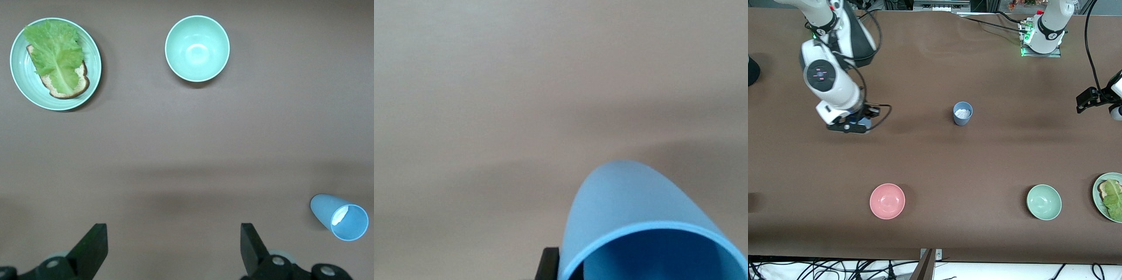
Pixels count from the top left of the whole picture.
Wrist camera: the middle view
The spot at (747, 121) and the spot at (650, 221): which is further from the camera?
a: the spot at (650, 221)
b: the spot at (747, 121)

b

I want to know how far the spot at (654, 183) is from the spot at (747, 121).
a: 228 mm
b: 423 mm

a

Between the spot at (654, 183) and the spot at (597, 79), what's closest to the camera?
a: the spot at (654, 183)
b: the spot at (597, 79)

a

Give me the depth of the spot at (531, 195).
a: 603 mm
b: 372 mm
c: 978 mm
d: 1587 mm

b

Along the viewing direction, how far away is the spot at (455, 107)?
a: 1302 mm
b: 182 mm
c: 351 mm
d: 676 mm

c

From where this photo was taken, how far away is the spot at (565, 62)?
a: 191 mm
b: 571 mm
c: 330 mm

c

